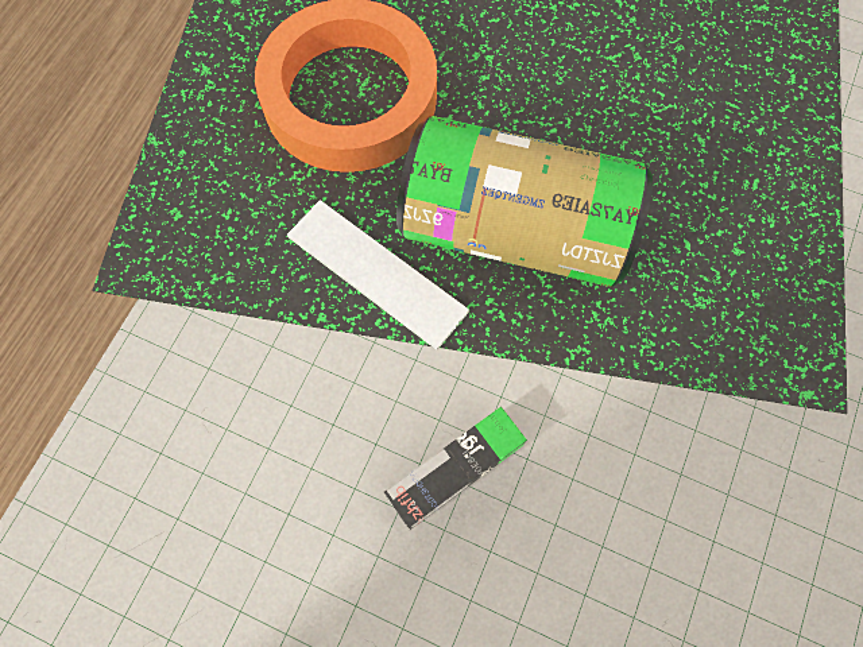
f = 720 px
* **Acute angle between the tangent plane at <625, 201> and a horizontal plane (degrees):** 10
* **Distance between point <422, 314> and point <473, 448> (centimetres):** 8.1
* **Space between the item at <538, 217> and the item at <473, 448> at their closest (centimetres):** 7.5
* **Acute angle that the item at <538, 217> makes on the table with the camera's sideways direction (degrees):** 15
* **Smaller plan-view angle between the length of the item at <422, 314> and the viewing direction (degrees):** 52
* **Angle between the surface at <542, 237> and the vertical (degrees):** 33
